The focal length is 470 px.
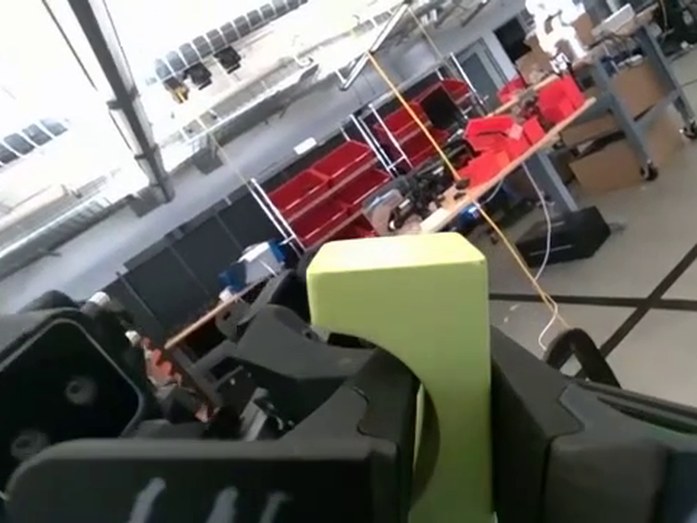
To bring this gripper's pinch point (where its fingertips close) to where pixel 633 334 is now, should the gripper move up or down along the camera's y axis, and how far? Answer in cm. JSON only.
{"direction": "down", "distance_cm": 28.5}

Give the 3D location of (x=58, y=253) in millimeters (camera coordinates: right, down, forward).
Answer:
(-2512, -69, 4315)

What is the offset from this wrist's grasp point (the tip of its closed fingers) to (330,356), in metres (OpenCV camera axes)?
(-0.026, 0.012, 0.046)

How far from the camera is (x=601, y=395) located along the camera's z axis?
1.574 feet

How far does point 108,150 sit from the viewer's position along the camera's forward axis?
394.3 cm

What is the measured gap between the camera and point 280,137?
4.36 meters

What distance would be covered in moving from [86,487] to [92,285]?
15.738 ft

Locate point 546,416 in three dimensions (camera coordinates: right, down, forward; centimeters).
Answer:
(2.7, 2.1, 6.1)

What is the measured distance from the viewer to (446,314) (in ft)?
0.25

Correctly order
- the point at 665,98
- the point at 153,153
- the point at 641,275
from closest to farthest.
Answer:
the point at 641,275
the point at 665,98
the point at 153,153

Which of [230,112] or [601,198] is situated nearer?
[601,198]

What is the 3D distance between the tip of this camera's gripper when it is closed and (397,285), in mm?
38

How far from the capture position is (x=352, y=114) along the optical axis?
4373 millimetres

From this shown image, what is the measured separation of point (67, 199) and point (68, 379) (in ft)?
15.07

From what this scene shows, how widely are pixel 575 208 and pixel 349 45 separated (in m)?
2.55

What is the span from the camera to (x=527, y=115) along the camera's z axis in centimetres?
253.0

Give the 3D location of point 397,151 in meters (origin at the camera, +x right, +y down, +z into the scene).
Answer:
(0.430, -0.947, 4.048)

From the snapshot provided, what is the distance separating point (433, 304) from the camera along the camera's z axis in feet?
0.25

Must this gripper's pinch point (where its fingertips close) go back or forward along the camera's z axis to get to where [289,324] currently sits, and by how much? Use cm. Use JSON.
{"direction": "forward", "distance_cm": 6.2}

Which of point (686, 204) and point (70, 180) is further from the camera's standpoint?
point (70, 180)

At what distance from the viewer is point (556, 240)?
277.5 centimetres

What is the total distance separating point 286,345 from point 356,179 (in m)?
3.94

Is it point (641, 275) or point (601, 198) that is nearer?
point (641, 275)

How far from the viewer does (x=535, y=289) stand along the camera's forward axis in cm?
271.9

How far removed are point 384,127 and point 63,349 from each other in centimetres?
413.0

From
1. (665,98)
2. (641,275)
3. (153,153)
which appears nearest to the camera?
(641,275)

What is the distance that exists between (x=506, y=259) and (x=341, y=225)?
1388mm
